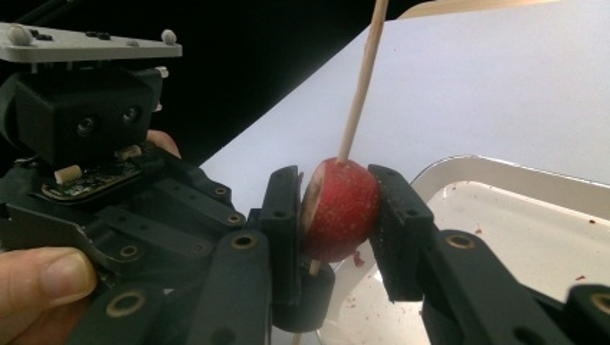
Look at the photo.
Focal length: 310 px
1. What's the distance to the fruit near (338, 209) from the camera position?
approx. 83 mm
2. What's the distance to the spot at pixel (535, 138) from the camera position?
approx. 211 mm
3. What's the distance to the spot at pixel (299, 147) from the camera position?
approx. 358 mm
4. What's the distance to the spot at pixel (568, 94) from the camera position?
approx. 224 mm
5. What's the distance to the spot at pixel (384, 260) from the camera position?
approx. 84 mm
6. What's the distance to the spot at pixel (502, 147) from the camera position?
approx. 219 mm
